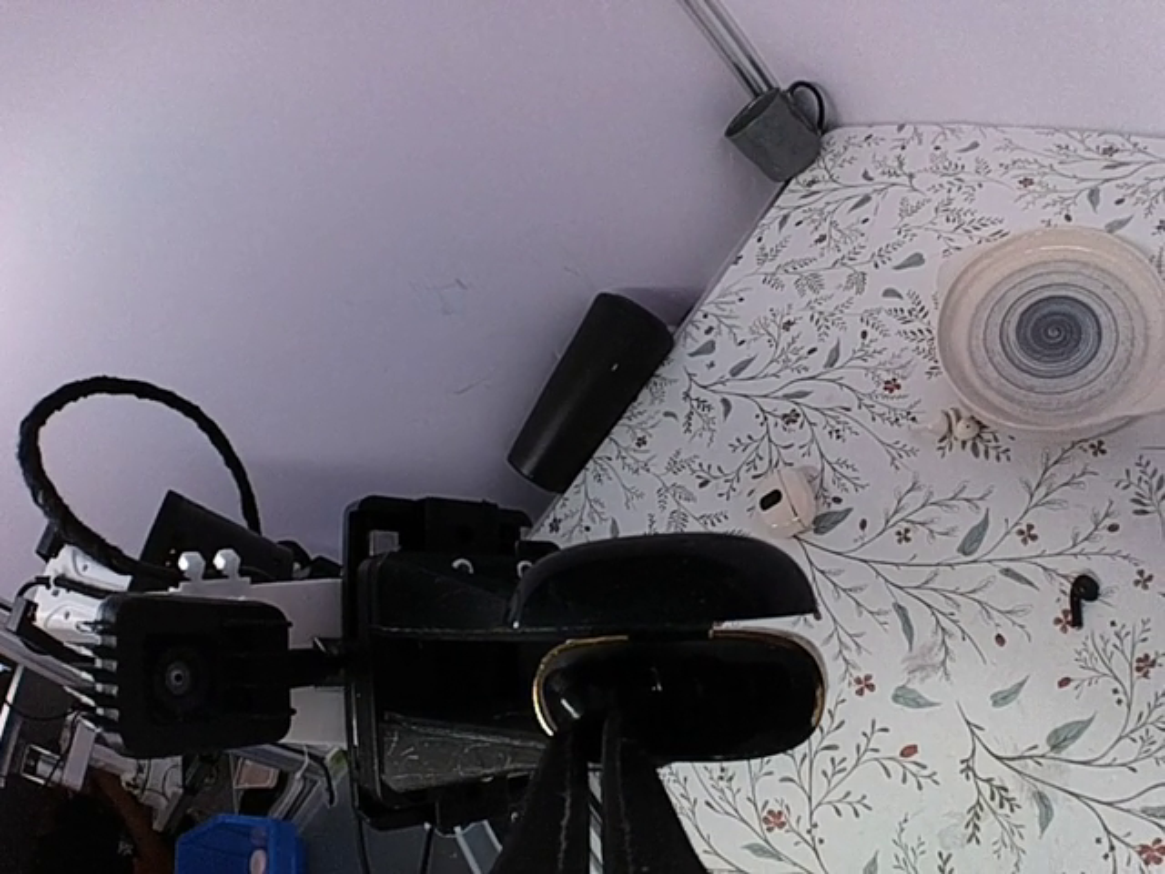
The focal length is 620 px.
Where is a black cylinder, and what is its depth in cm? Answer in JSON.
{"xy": [587, 386], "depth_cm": 63.0}
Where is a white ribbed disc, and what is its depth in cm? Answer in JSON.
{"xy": [1056, 337], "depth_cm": 34.7}
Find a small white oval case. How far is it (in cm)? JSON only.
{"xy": [787, 497], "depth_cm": 43.2}
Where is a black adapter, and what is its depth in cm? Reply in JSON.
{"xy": [1083, 594], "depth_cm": 26.4}
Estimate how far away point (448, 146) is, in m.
0.556
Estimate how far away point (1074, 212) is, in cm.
38.3
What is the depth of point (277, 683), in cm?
12.7
